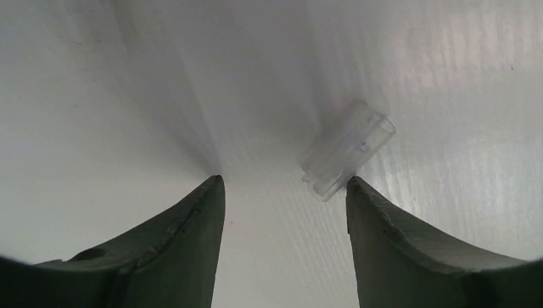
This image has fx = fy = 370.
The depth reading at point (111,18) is 11 cm.
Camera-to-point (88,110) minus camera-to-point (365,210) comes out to 3 cm.
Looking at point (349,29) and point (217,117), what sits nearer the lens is point (349,29).
